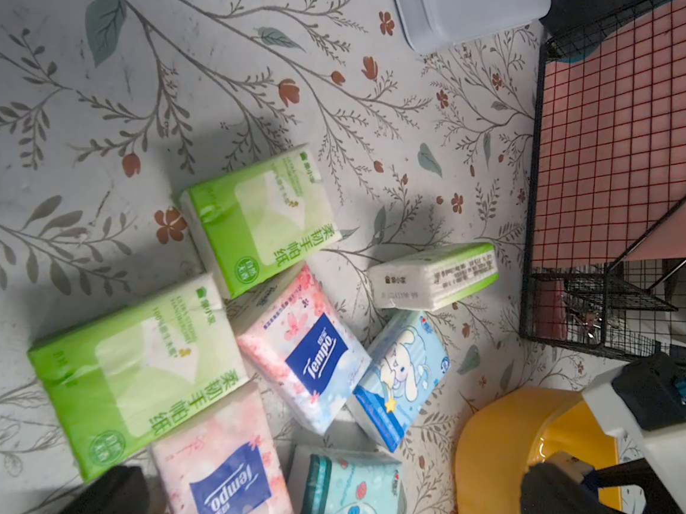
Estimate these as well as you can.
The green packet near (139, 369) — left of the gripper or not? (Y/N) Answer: Y.
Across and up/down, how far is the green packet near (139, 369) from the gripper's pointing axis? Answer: Left: 7.5 centimetres, down: 2.2 centimetres.
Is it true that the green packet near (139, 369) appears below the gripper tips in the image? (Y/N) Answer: N.
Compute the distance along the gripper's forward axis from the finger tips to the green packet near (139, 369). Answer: 6.2 centimetres.
